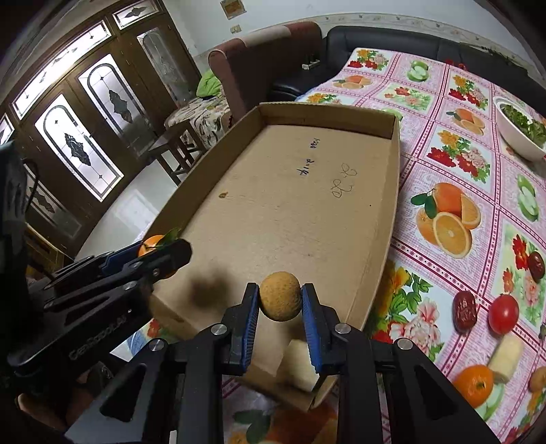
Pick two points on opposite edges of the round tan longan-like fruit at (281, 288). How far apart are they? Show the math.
Real size: about 3.0 cm
Edges: (281, 271), (281, 322)
Size in the image = 322 - 271 = 51 px
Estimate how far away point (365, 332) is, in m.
0.13
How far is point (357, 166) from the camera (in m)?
0.21
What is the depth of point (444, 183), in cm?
17.3
